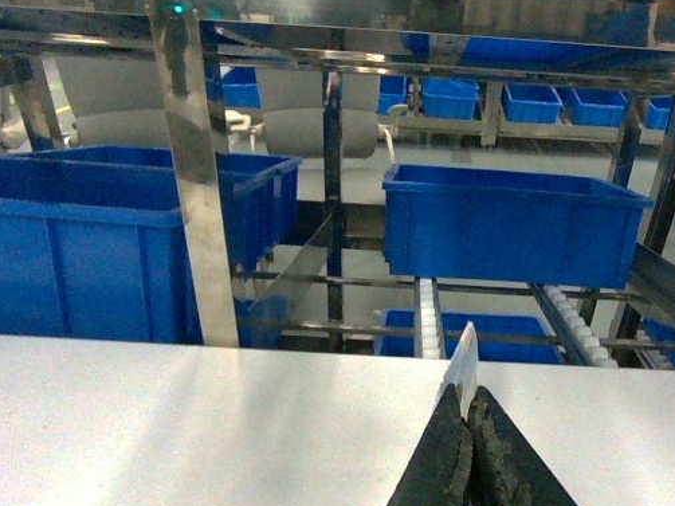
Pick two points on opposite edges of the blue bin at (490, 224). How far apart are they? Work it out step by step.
Physical size ≈ 44.9 cm
Opposite edges: (387, 218), (635, 234)
Size in pixels = √((635 - 387)² + (234 - 218)²) = 249 px
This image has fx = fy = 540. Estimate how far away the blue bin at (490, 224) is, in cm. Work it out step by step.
Distance = focal length × physical size / size in pixels = 540 × 44.9 / 249 = 97.4 cm
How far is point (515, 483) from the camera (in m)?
0.073
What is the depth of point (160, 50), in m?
0.418
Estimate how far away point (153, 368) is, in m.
0.519
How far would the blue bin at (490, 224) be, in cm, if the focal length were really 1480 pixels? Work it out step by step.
Distance = focal length × physical size / size in pixels = 1480 × 44.9 / 249 = 266.9 cm
